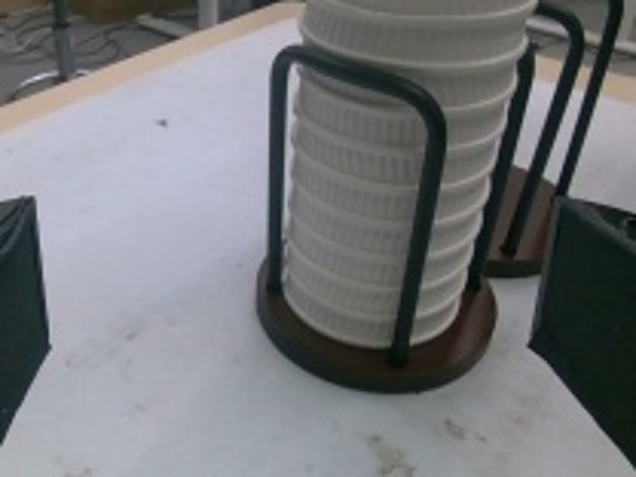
Depth reading at the point at (99, 319)? Tell me briefly. Approximately 29.3 centimetres.
Where along the depth axis is the point at (99, 145), counting from the camera? Answer in a sentence. I'd say 42.7 centimetres.
Distance of the point at (96, 62) from the lens? Tell me briefly. About 218.8 centimetres.
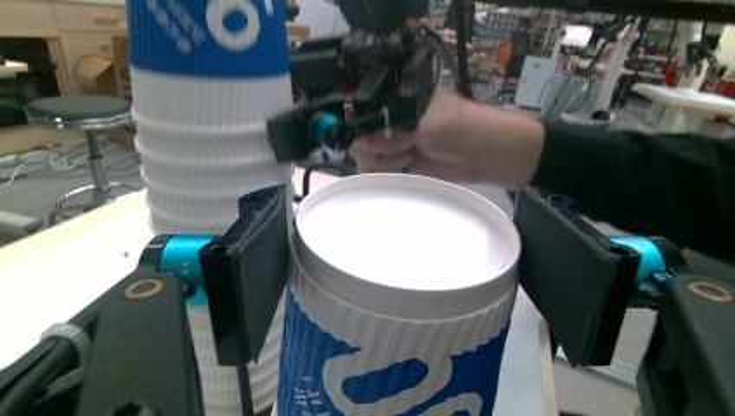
Depth reading at the point at (207, 359)? Tell me briefly. Approximately 22.2 centimetres.
Where along the depth axis is the point at (581, 304), counting from the camera? Answer in a sentence. I'd say 7.5 centimetres.
Distance of the point at (652, 357) from the lens? Tell me briefly. About 6.8 centimetres.
